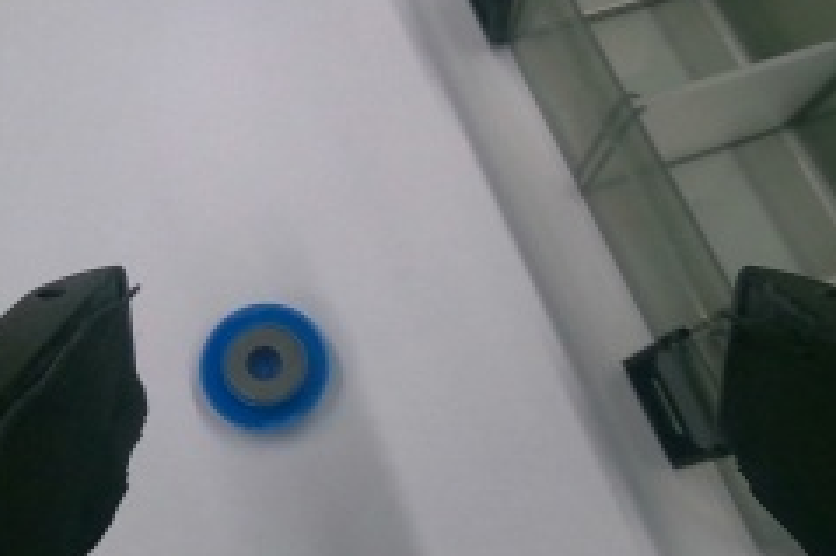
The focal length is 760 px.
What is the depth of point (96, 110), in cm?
20.1
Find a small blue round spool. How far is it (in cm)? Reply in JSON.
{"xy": [264, 354], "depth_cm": 17.5}
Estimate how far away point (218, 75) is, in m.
0.206
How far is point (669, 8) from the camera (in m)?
0.218
